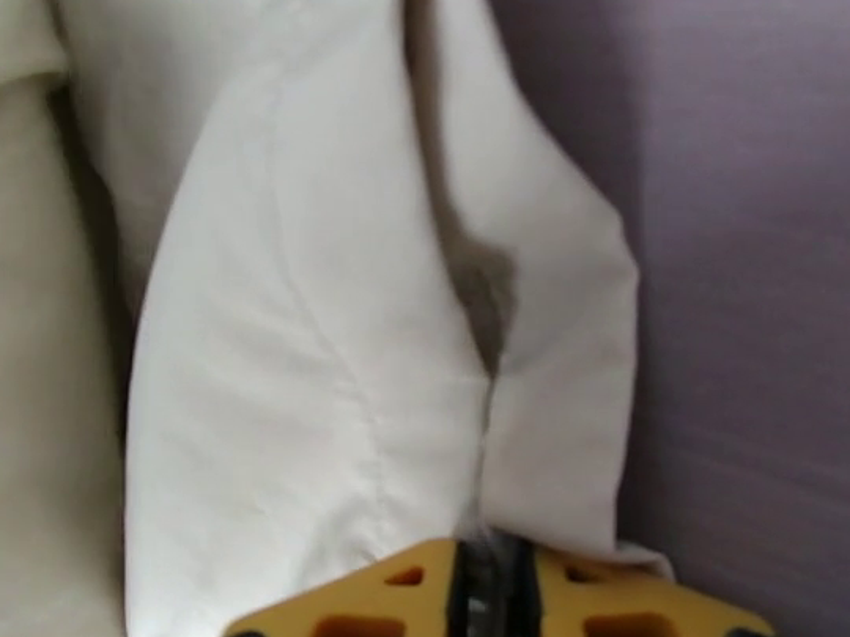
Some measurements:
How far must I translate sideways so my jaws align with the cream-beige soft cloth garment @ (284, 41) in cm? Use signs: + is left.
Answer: 3.9
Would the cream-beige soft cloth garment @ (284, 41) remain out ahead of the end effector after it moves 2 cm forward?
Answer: Yes.
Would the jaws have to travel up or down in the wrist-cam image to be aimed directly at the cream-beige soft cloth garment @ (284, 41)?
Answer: up
